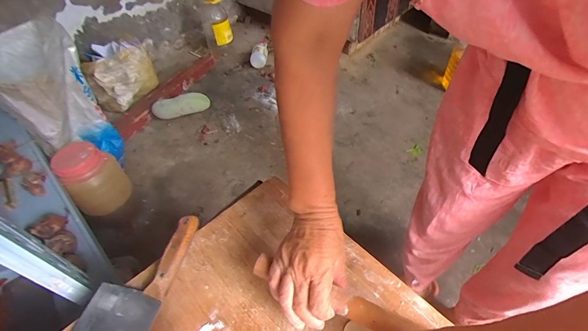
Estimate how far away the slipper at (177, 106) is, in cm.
153.7
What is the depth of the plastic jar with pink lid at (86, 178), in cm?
100.8
